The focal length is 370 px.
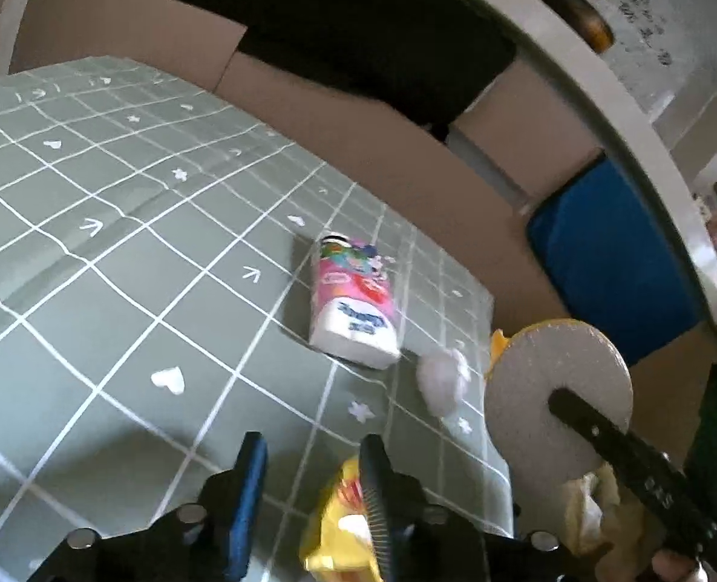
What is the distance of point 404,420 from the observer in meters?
0.22

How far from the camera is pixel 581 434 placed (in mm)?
190

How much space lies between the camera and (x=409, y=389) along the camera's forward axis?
0.25 meters

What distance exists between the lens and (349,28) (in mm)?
363

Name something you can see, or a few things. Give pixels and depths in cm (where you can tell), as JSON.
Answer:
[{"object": "crinkled yellow snack wrapper", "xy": [351, 548]}, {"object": "crumpled white tissue", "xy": [441, 381], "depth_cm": 25.1}, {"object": "tabletop", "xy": [25, 274], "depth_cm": 12.1}]

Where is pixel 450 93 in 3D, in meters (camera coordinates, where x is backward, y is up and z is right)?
(-0.392, 0.238, 0.115)

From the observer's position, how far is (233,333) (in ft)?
0.60

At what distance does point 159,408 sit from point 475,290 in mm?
437

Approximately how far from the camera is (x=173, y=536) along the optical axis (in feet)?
0.19

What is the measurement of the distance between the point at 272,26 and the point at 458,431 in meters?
0.48

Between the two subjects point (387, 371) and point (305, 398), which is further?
point (387, 371)

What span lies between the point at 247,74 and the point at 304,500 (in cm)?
48.3

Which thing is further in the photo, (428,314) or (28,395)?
(428,314)

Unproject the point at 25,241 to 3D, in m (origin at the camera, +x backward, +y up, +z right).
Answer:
(-0.131, 0.033, -0.164)

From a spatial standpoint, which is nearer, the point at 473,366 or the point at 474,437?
the point at 474,437

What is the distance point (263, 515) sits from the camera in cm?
12.6

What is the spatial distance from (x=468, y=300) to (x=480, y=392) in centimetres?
14.9

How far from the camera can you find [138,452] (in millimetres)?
112
